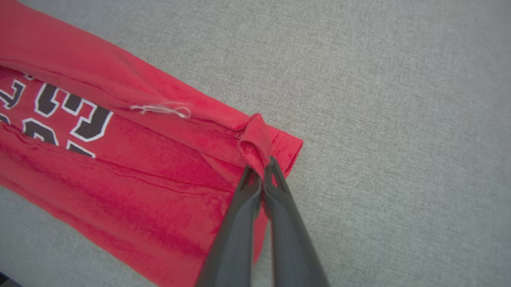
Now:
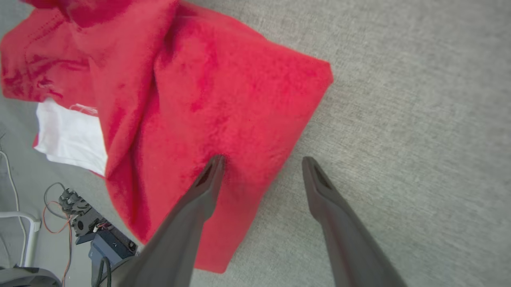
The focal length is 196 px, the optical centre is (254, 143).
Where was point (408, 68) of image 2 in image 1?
[221, 82]
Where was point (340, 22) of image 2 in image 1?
[182, 57]
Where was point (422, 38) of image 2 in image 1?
[227, 66]
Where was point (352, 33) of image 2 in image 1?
[189, 64]
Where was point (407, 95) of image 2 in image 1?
[221, 97]
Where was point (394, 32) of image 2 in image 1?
[212, 63]
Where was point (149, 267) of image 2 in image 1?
on the gripper
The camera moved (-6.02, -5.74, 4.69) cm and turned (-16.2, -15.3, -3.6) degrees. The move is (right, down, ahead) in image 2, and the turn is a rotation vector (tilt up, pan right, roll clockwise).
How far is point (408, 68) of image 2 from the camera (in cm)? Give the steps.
Match in image 1: (221, 82)
Lens distortion: small
Corrected for the turn = (221, 82) rotated by (16.2, 15.3, 3.6) degrees = (279, 13)
Parallax in x = 279 - 408 = -129 px
Pixels from centre = 279 - 254 = 25 px
Depth = (focal length * move right - pixels from centre * move ahead) / parallax = (196 * (-6.02) - 25 * 4.69) / (-129) = (-1179.92 - 117.25) / (-129) = -1297.17 / (-129) = 10.1 cm
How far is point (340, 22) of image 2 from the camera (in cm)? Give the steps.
Match in image 1: (182, 57)
Lens distortion: small
Corrected for the turn = (182, 57) rotated by (16.2, 15.3, 3.6) degrees = (238, -16)
Parallax in x = 238 - 340 = -102 px
Pixels from centre = 238 - 254 = -16 px
Depth = (focal length * move right - pixels from centre * move ahead) / parallax = (196 * (-6.02) - (-16) * 4.69) / (-102) = (-1179.92 - (-75.04)) / (-102) = -1104.88 / (-102) = 10.8 cm
